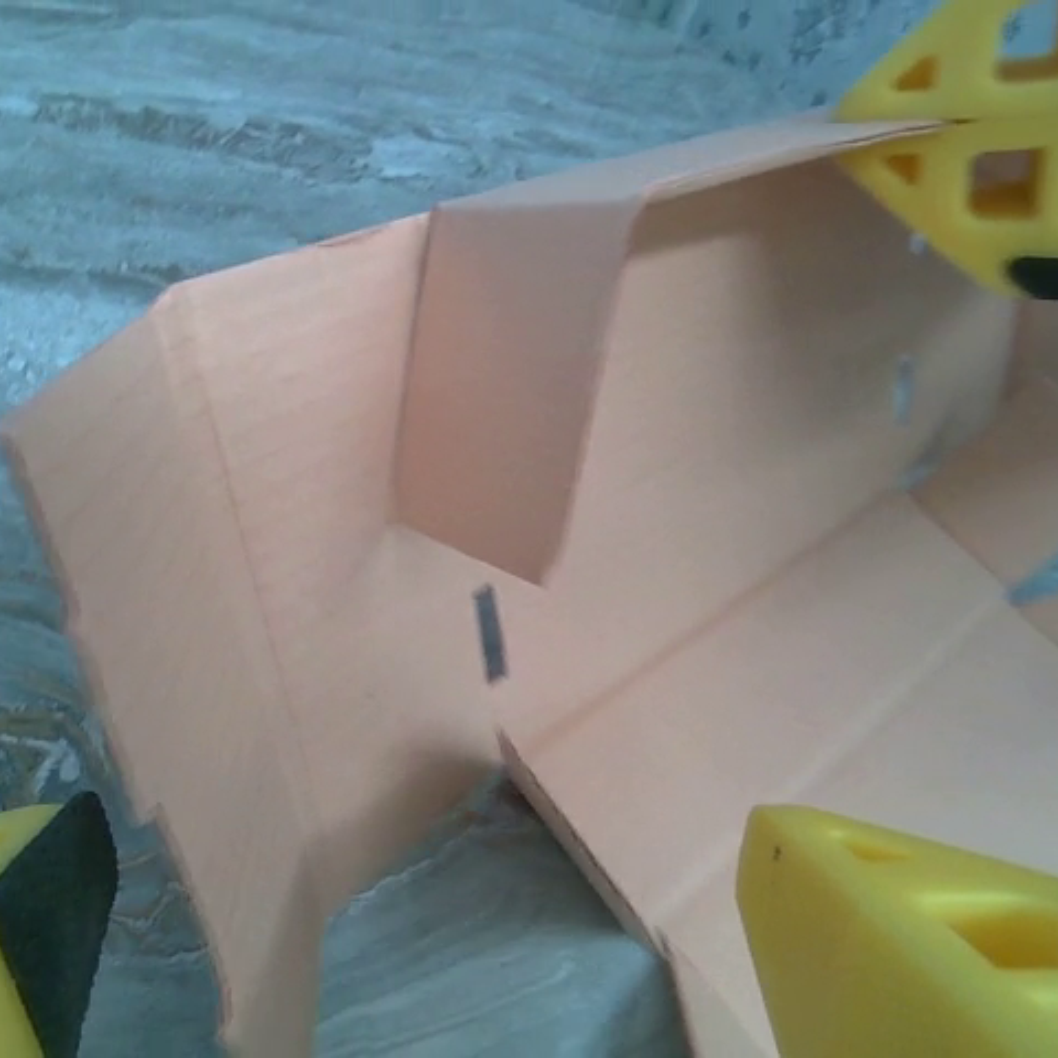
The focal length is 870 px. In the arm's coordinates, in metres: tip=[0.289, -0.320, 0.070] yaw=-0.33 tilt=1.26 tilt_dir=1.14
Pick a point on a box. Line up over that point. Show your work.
Box: at (682, 505)
Spot straight below the gripper: (320, 998)
Offset right in the picture ≈ 0.061 m
Offset up in the picture ≈ 0.090 m
Picture right, in the arm's axes = (cos(yaw), sin(yaw)) = (cos(-0.33), sin(-0.33)) = (0.946, -0.324)
Picture up, in the arm's axes = (-sin(yaw), cos(yaw)) = (0.324, 0.946)
Move = offset right × picture right + offset up × picture up = 0.061 × (0.946, -0.324) + 0.090 × (0.324, 0.946) = (0.087, 0.065) m
Goal = tip + move = (0.289, -0.320) + (0.087, 0.065) = (0.376, -0.255) m
Length of the move = √(0.087² + 0.065²) = 0.109 m
Already lined up (within 0.02 m)? 0.109 ≥ 0.02, so no
